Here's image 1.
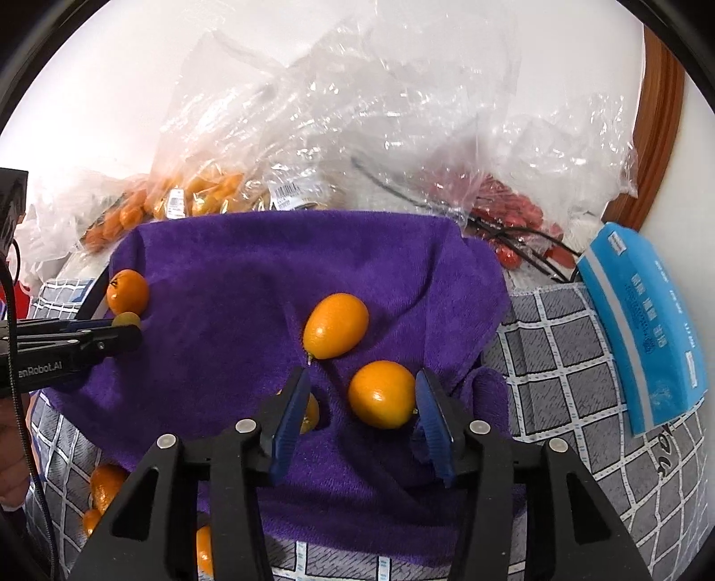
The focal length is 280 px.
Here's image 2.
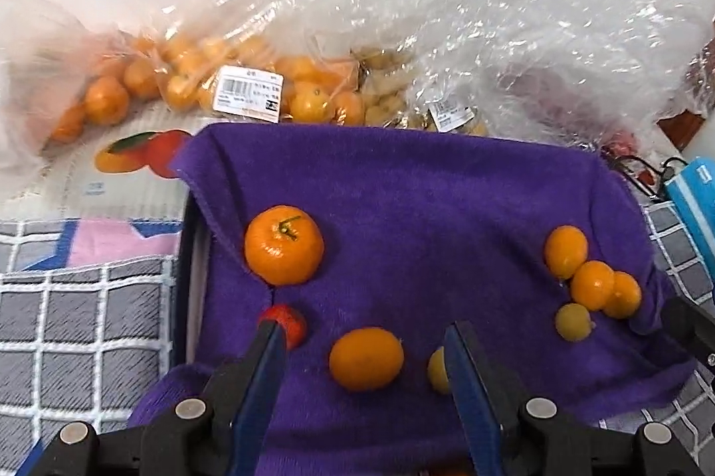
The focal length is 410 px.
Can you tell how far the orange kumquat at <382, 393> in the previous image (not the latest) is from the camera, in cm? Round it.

12

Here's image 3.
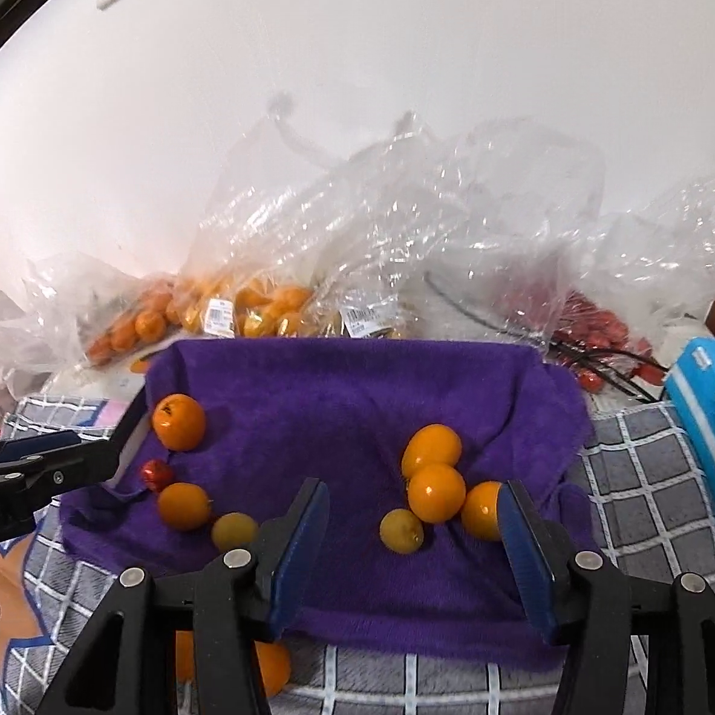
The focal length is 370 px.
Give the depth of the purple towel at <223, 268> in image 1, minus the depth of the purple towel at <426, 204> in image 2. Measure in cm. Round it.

-7

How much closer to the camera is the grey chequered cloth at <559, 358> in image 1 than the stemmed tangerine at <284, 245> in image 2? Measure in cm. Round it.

5

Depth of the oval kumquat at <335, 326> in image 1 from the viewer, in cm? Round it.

15

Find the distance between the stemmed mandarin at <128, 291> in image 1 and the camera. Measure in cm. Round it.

16

